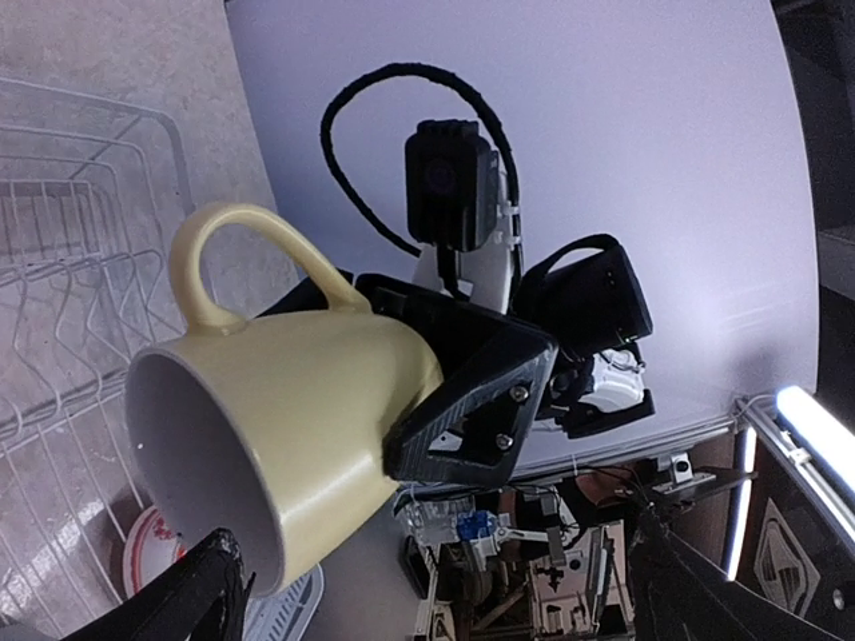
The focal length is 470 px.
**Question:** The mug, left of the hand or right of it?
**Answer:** left

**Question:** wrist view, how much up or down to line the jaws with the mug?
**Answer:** up 2 centimetres

